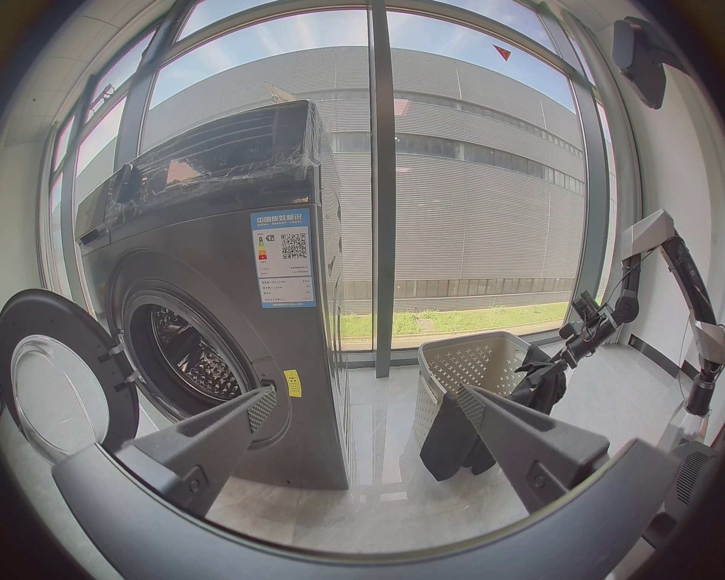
**Question:** What's the camera depth reading for the grey washing machine at column 227, row 303?
**Answer:** around 19.8 cm

**Question:** What is the depth value of the point at column 494, row 423?
**Answer:** around 6.2 cm

**Question:** I need to know: is the point at column 225, row 169 nearer the camera than the point at column 440, row 174 is?
**Answer:** yes

**Question:** Camera distance of the point at column 363, row 367?
**Answer:** around 93.9 cm

